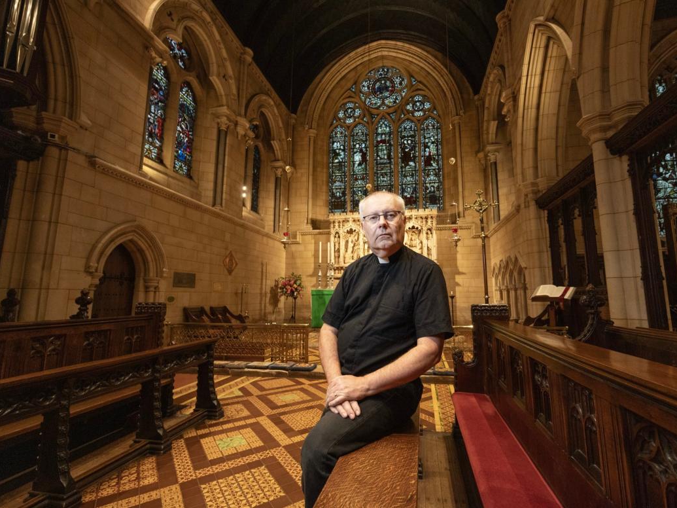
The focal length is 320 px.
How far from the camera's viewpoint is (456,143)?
12216 mm

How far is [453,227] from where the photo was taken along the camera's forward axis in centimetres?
997

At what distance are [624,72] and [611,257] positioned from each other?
2.52 metres

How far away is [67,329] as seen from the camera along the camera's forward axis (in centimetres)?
345

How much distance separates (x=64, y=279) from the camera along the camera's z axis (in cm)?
523

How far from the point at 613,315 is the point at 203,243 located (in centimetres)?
836

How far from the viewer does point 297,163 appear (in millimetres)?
13893

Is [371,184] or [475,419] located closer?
[475,419]

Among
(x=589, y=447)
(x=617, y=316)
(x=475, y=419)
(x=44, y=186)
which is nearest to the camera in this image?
(x=589, y=447)

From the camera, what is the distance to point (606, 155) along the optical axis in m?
4.14

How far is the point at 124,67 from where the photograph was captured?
6429 millimetres

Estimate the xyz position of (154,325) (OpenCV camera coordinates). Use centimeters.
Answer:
(-237, 92, 433)

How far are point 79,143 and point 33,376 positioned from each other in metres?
4.87

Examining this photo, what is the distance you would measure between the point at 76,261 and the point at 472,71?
13354 mm

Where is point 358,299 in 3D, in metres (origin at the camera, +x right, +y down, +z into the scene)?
(0.10, 0.21, 1.48)

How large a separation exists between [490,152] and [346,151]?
20.1ft

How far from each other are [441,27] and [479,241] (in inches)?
331

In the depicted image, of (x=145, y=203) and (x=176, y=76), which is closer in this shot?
(x=145, y=203)

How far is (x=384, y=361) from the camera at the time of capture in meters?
1.34

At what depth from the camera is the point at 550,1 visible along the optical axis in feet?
18.1

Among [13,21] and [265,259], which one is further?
[265,259]

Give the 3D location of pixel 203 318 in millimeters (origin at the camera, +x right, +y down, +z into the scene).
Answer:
(-3061, 1478, 7552)

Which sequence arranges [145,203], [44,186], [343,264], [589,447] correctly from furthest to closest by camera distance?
[343,264]
[145,203]
[44,186]
[589,447]
